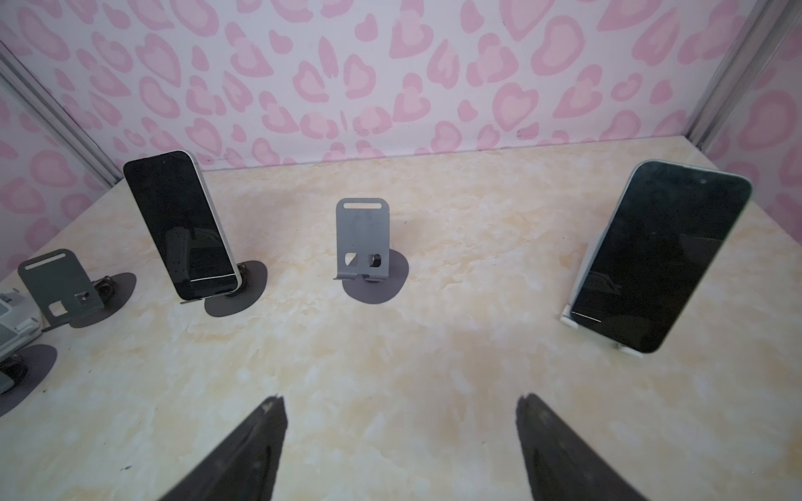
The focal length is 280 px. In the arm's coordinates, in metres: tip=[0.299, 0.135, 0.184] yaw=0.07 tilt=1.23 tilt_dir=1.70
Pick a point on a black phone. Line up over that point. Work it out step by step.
Black phone: at (681, 204)
Where the gripper would land: (432, 482)
Gap right in the image ≈ 0.214 m
Gap up in the image ≈ 0.145 m
Image right, in the arm's axes = (cos(yaw), sin(yaw)) = (cos(0.07), sin(0.07)) = (0.998, 0.070)
Image up, in the arm's axes = (-sin(yaw), cos(yaw)) = (-0.070, 0.998)
Move = gap right × image right + gap up × image up = 0.214 × (0.998, 0.070) + 0.145 × (-0.070, 0.998) = (0.203, 0.160) m
Target = tip + move = (0.299, 0.135) + (0.203, 0.160) = (0.502, 0.295) m
Length of the move = √(0.203² + 0.160²) = 0.258 m
Lined up to begin with (within 0.02 m)? 0.258 ≥ 0.02, so no
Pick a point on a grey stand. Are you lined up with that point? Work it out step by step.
Grey stand: at (224, 305)
Where the gripper would land: (432, 482)
Gap right in the image ≈ -0.253 m
Gap up in the image ≈ 0.175 m
Image right, in the arm's axes = (cos(yaw), sin(yaw)) = (cos(0.07), sin(0.07)) = (0.998, 0.070)
Image up, in the arm's axes = (-sin(yaw), cos(yaw)) = (-0.070, 0.998)
Move = gap right × image right + gap up × image up = -0.253 × (0.998, 0.070) + 0.175 × (-0.070, 0.998) = (-0.265, 0.157) m
Target = tip + move = (0.299, 0.135) + (-0.265, 0.157) = (0.034, 0.292) m
Length of the move = √((-0.265)² + 0.157²) = 0.308 m
Lined up (within 0.02 m)? 0.308 ≥ 0.02, so no
